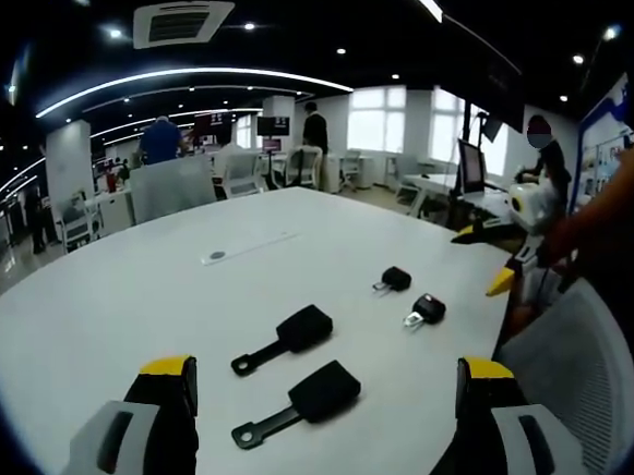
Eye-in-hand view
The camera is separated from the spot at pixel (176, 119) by 493 centimeters.
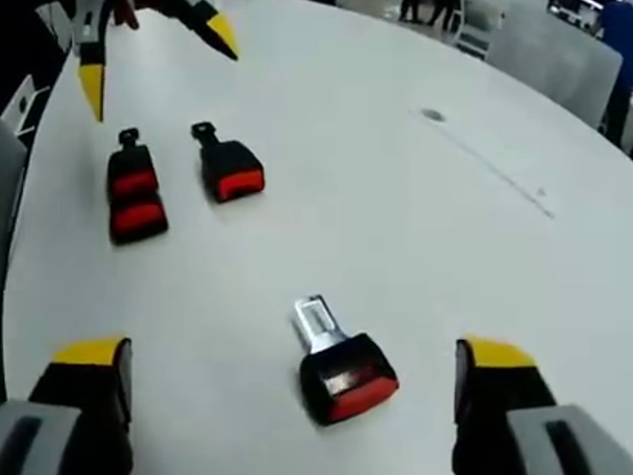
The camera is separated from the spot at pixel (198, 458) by 15 centimeters.
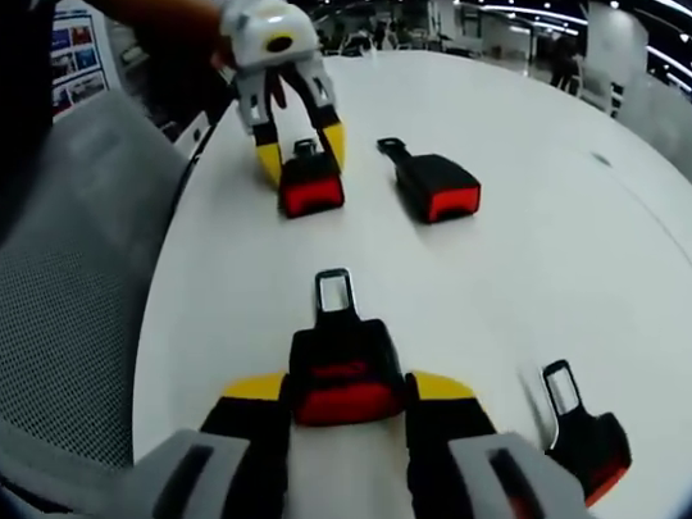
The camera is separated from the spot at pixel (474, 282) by 16 centimeters.
